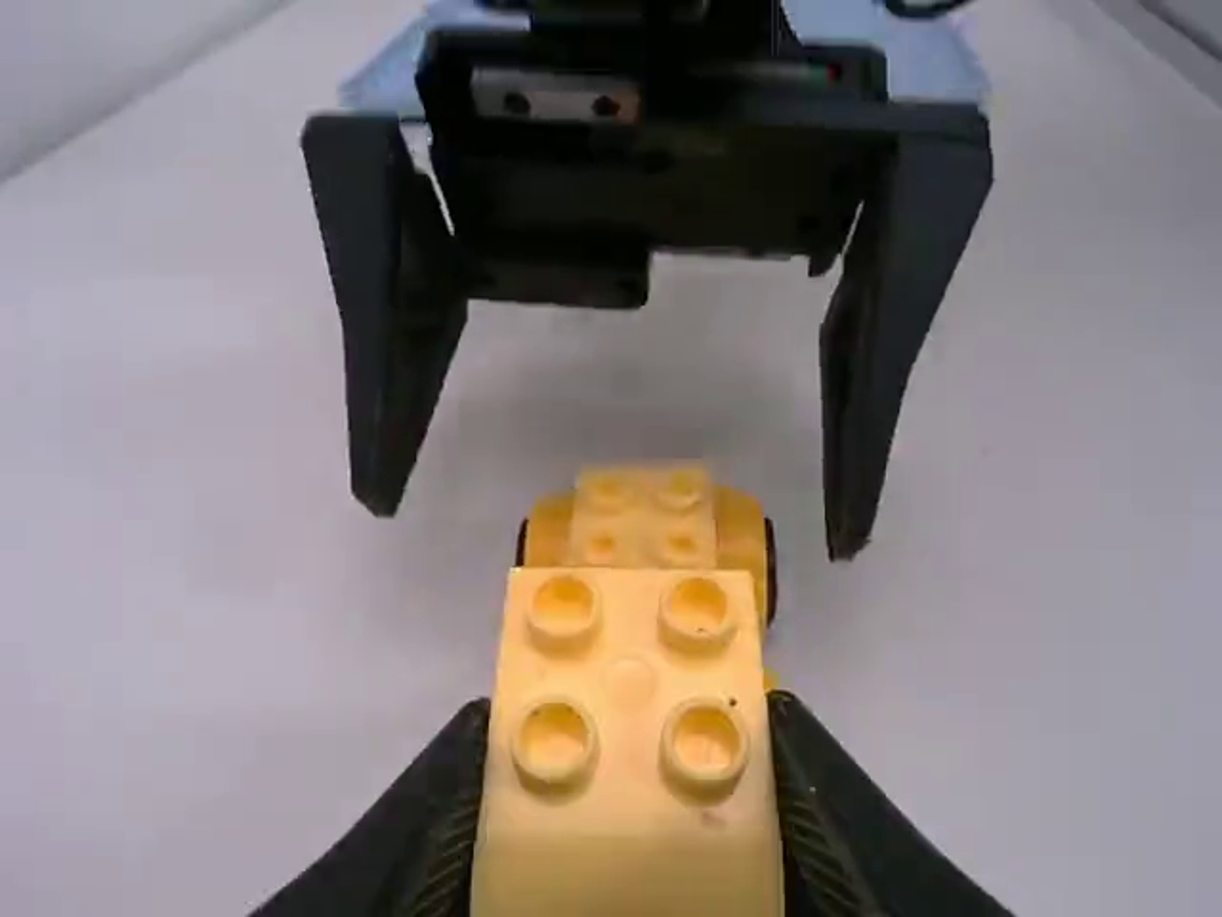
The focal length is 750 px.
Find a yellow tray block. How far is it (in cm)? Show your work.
Location: (631, 797)
Edge pixels: (489, 742), (768, 742)
Span in the image = 768 − 489 = 279 px
Actual span ≈ 3.0 cm
Depth = focal length × actual span / span in the image = 750 × 3.0 / 279 = 8.1 cm
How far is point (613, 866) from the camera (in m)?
0.074
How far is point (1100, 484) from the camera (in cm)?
21.9
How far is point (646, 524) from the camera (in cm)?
11.4
